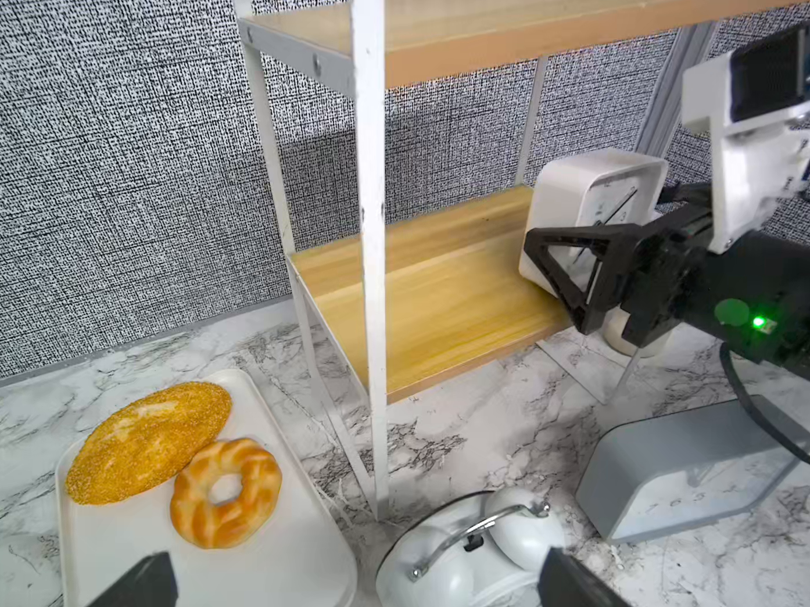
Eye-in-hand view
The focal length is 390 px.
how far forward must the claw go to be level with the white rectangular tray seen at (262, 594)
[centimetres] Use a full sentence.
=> To be level with the white rectangular tray seen at (262, 594), the gripper must still advance 14.1cm.
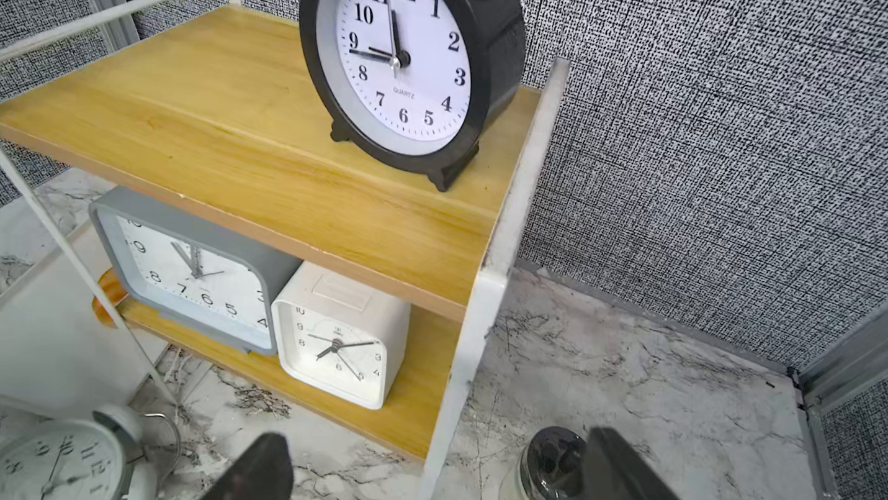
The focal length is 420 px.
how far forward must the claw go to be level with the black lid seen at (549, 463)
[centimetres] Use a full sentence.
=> To be level with the black lid seen at (549, 463), the gripper must still advance 16.4cm.
